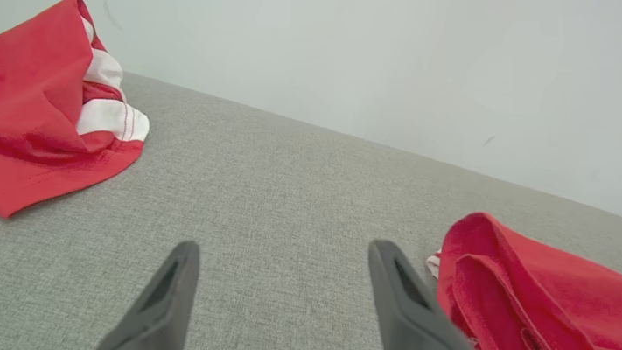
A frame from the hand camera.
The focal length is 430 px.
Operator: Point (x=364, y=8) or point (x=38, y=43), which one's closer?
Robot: Point (x=38, y=43)
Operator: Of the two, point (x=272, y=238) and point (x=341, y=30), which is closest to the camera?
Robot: Point (x=272, y=238)
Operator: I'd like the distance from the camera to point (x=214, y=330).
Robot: 18.8 centimeters
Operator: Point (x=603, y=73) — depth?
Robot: 59.9 centimeters
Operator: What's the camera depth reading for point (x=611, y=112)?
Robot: 62.1 centimeters
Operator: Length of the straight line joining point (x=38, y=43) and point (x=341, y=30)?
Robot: 37.8 centimeters
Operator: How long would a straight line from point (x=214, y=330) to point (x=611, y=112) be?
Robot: 64.6 centimeters
